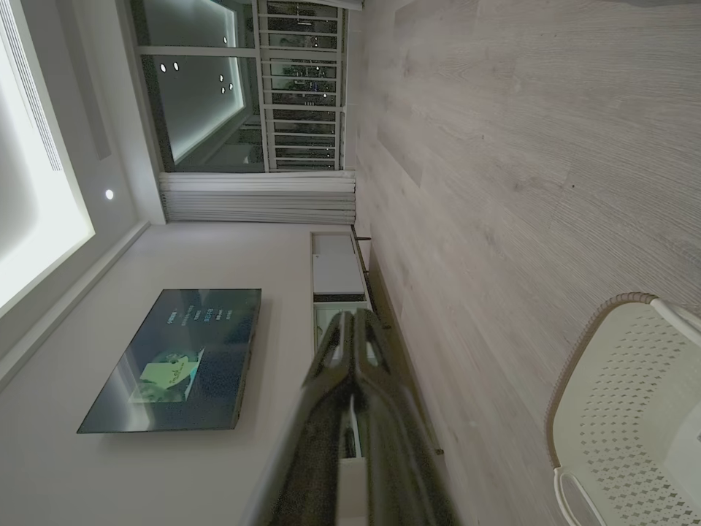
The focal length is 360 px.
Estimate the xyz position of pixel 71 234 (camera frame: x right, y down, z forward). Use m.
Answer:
(-2.463, -0.246, 3.173)

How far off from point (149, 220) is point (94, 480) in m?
3.18

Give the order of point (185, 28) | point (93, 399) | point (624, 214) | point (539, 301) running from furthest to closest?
1. point (185, 28)
2. point (93, 399)
3. point (539, 301)
4. point (624, 214)

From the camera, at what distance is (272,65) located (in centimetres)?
403.5

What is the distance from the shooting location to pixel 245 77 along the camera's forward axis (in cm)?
413.3

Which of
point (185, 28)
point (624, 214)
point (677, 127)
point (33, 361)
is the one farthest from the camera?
point (185, 28)

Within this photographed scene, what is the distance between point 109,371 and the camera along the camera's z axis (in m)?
2.10

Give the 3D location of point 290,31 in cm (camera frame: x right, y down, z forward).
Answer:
(-64.3, -250.4, 390.3)

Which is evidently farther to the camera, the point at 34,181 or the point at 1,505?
the point at 34,181

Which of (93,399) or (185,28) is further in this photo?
(185,28)

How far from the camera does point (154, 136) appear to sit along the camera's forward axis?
409.3 cm

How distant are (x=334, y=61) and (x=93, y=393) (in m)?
3.78

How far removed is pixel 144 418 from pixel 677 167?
2.09 m

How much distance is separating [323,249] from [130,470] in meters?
1.71

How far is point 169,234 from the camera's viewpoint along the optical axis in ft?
12.72

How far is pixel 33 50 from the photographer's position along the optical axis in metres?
2.83

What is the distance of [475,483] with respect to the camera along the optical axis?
46.21 inches

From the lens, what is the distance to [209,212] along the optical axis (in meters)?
4.08

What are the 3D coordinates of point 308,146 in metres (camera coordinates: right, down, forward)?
(-0.499, -1.379, 4.321)

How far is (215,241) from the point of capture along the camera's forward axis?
3.72 m

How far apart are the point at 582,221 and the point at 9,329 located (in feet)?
10.50

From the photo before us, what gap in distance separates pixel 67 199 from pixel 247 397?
269.0cm

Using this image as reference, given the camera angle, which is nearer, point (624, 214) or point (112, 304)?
point (624, 214)
